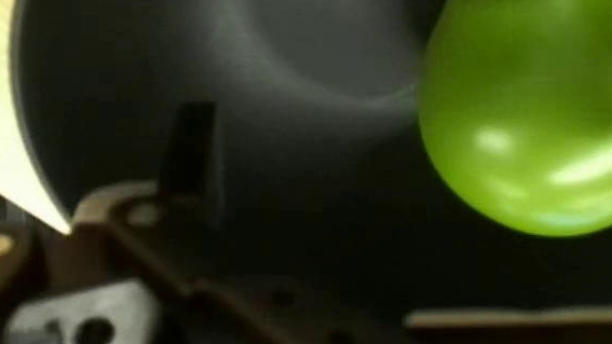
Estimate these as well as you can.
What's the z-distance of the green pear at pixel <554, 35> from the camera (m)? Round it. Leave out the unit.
0.17
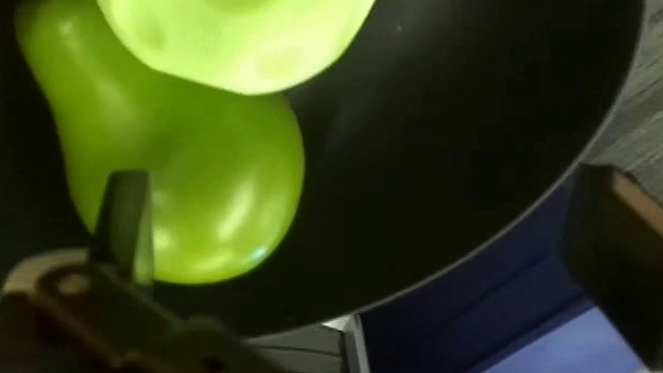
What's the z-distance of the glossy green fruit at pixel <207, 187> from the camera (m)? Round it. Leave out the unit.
0.20
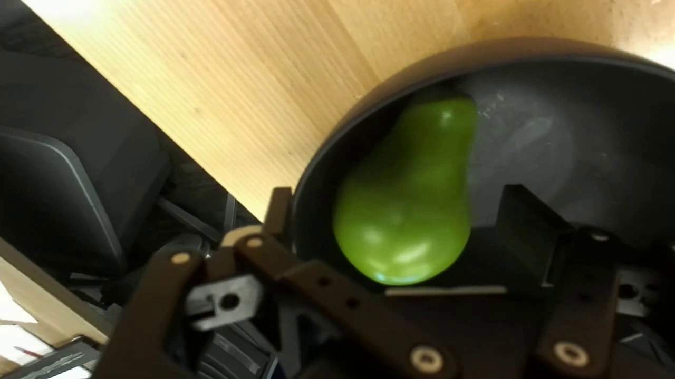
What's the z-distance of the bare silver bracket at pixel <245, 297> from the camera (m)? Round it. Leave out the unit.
0.11
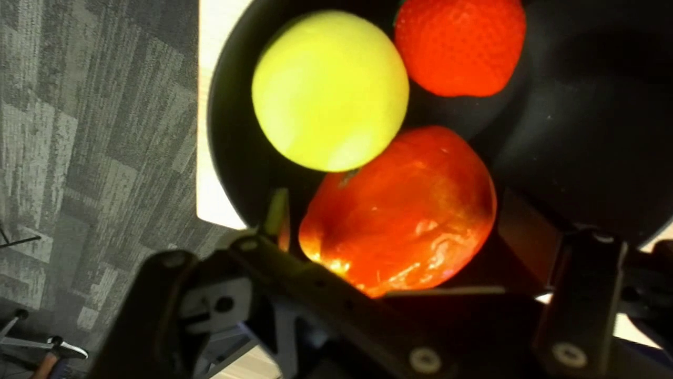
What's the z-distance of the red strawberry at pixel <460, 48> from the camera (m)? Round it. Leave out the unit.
0.13
